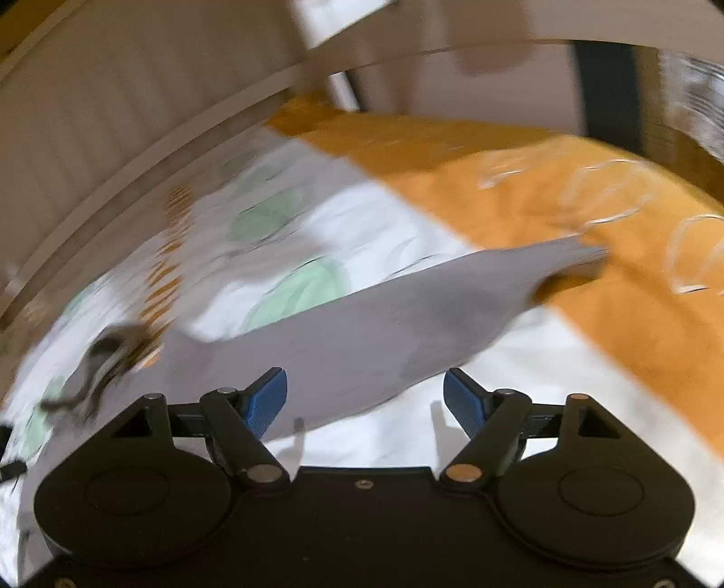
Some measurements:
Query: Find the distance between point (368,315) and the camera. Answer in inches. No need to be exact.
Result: around 10in
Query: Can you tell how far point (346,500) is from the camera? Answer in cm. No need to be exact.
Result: around 5cm
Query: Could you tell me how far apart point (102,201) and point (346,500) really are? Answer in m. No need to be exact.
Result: around 1.34m
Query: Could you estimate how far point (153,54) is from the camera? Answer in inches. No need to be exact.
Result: around 29in
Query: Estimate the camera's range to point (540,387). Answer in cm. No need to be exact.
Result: around 16cm
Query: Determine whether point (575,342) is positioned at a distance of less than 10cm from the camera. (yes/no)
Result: no
